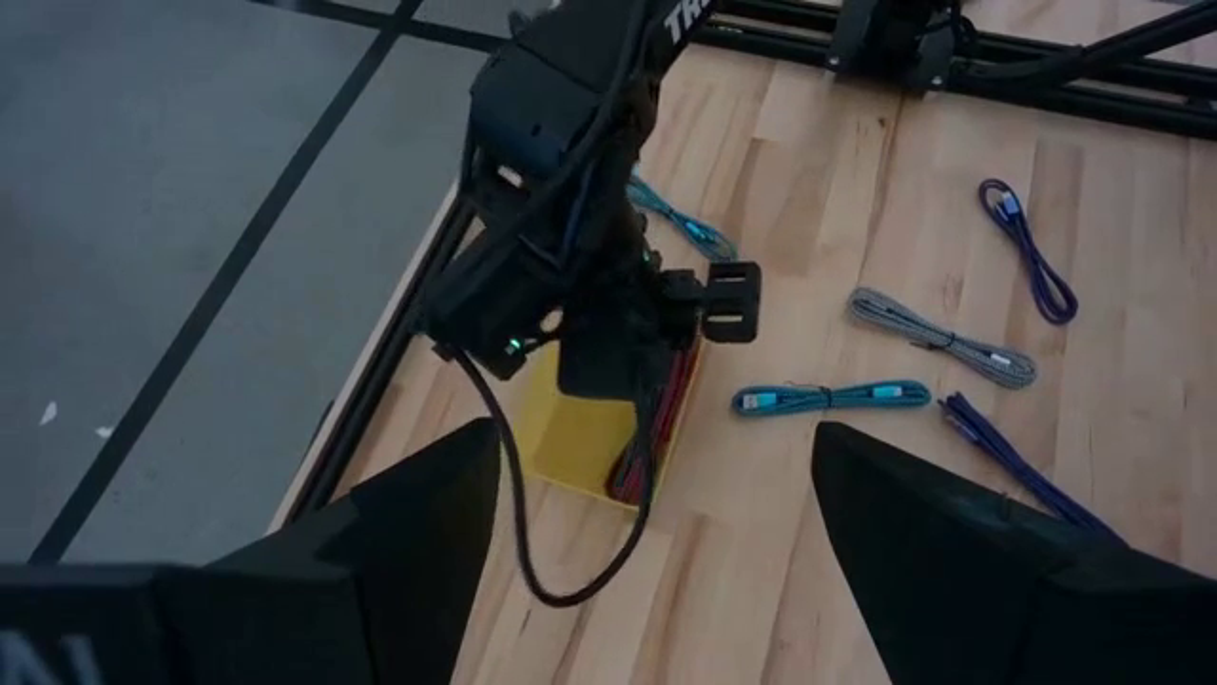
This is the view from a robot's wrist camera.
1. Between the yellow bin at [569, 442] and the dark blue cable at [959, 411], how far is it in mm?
Around 336mm.
